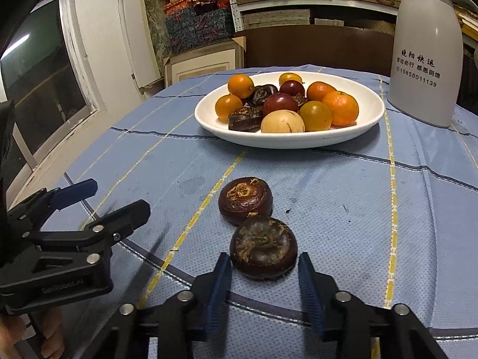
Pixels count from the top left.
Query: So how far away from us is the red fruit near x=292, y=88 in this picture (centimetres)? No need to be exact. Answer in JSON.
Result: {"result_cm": 25}
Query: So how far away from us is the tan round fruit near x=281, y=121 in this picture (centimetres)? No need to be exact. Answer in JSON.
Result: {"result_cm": 18}
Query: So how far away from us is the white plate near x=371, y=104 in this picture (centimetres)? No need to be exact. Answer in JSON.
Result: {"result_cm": 22}
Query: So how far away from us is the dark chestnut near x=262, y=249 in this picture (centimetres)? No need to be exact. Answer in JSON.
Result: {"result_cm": 11}
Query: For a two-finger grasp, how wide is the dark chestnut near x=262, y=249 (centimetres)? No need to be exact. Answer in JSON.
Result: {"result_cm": 4}
